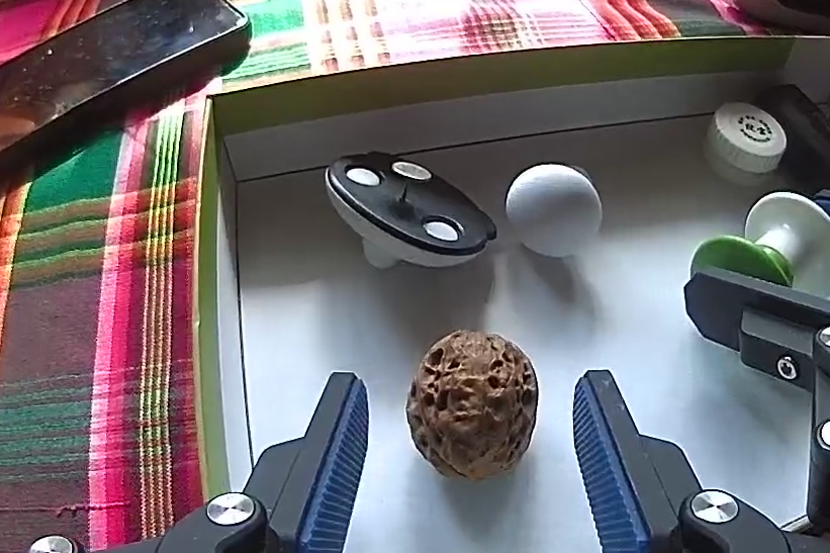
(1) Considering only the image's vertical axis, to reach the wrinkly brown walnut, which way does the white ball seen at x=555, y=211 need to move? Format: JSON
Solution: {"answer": "down"}
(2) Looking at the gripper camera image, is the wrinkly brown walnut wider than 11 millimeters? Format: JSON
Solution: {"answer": true}
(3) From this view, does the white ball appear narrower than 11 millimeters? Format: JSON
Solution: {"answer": false}
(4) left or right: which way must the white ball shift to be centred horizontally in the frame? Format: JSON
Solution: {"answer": "left"}
